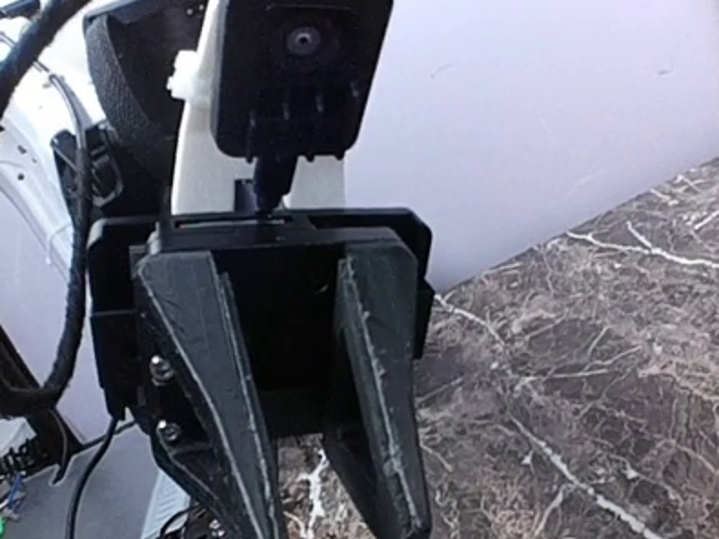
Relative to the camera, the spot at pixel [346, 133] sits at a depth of fifteen centimetres.
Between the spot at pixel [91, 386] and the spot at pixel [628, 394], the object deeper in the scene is the spot at pixel [91, 386].
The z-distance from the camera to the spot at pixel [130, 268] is sixteen centimetres.
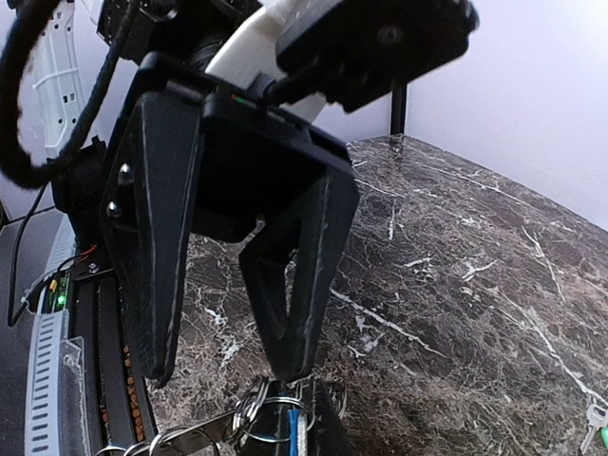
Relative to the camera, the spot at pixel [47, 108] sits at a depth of twenty-nine centimetres.
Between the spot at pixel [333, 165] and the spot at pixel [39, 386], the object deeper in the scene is the spot at pixel [39, 386].
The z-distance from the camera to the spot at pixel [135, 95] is ten centimetres.
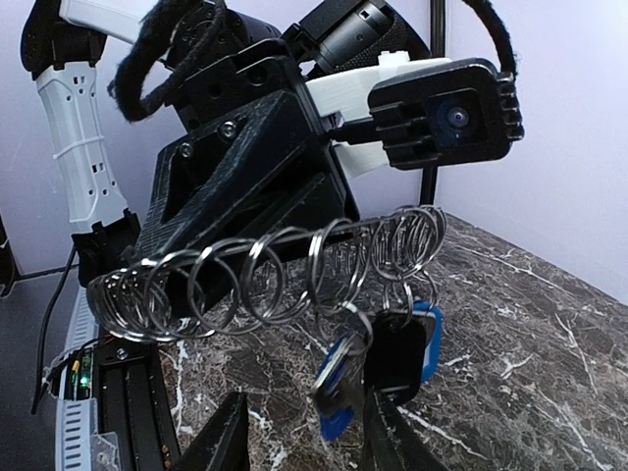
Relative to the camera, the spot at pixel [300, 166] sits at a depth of thirteen centimetres.
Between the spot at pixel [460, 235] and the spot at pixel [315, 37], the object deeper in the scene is the spot at pixel [460, 235].
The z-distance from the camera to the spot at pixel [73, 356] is thirty-four centimetres.
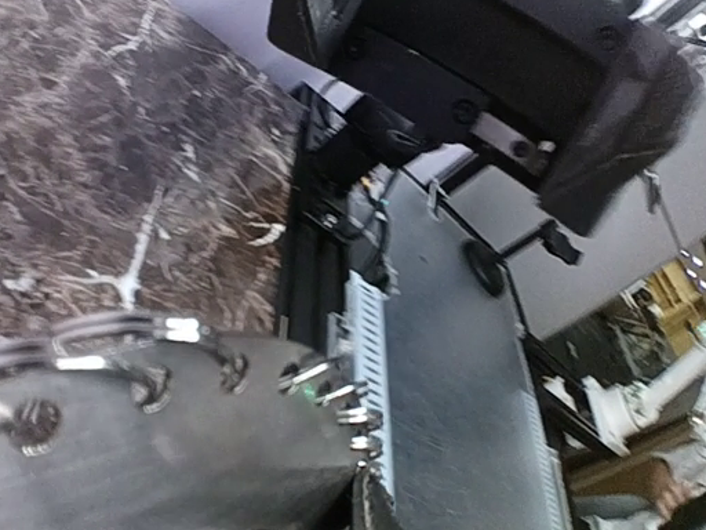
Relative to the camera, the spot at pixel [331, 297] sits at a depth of forty-three centimetres.
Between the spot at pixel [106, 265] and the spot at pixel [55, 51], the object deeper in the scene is the spot at pixel [55, 51].
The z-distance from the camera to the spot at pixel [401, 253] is fifty-nine centimetres.
